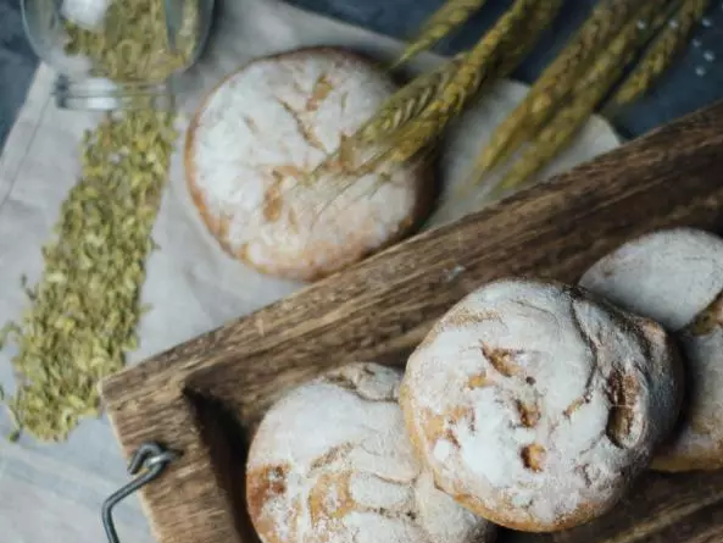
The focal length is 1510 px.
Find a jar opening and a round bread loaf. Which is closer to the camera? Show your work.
Jar opening: at (111, 94), depth ≈ 67.6 cm
Round bread loaf: at (539, 402), depth ≈ 51.8 cm
Comparison: 51.8 < 67.6
Closer to the camera: round bread loaf
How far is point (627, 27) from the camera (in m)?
0.636
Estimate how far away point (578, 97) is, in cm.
64.2
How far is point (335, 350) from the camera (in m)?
0.591
